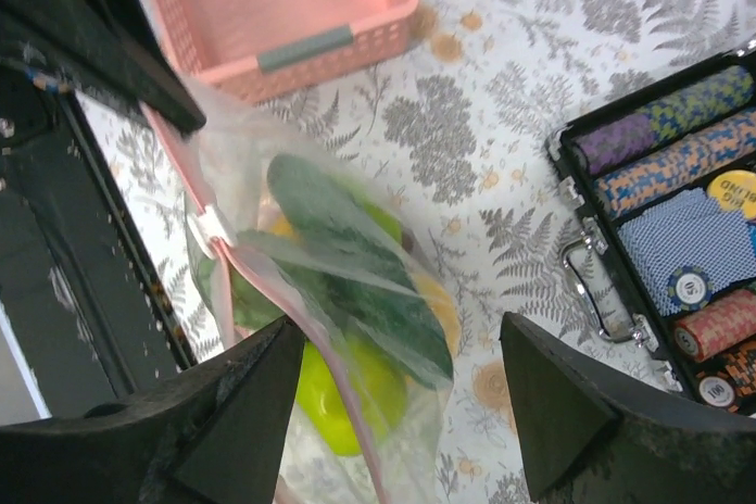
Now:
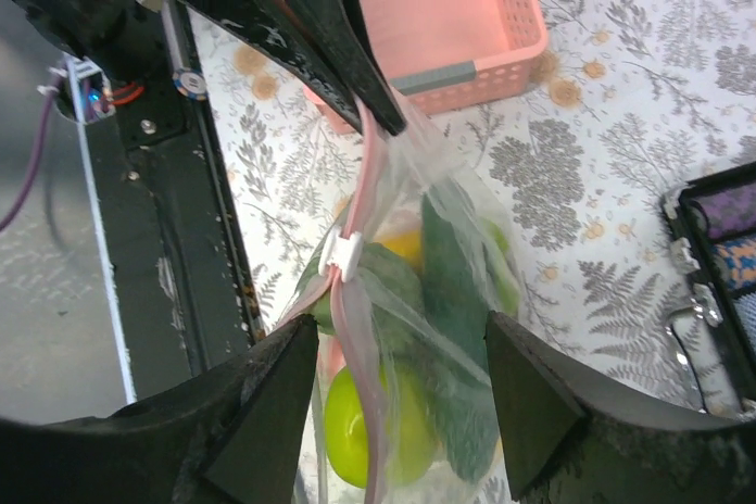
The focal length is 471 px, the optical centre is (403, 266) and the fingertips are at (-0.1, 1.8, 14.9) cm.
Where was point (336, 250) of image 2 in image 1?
[203, 225]
